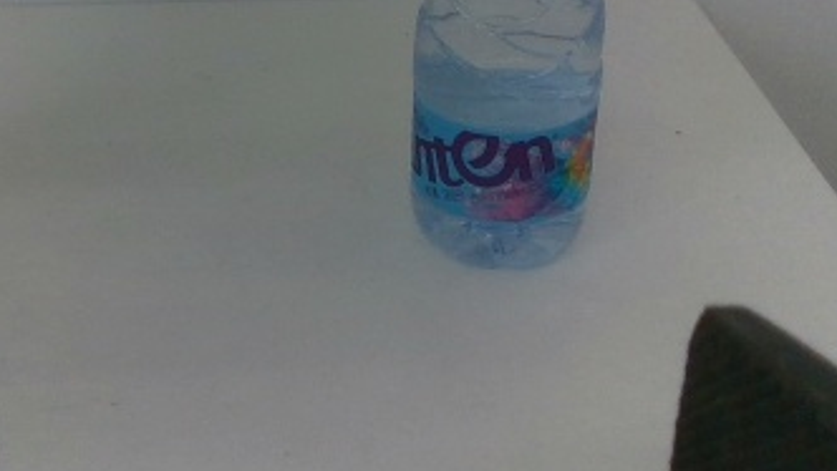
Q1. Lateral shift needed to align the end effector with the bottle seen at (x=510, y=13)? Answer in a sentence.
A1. Taken left-right from the claw, the bottle seen at (x=510, y=13) is located 6.8 cm right.

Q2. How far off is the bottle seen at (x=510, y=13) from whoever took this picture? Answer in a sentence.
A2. Relative to the camera, the bottle seen at (x=510, y=13) sits at a depth of 36.5 cm.

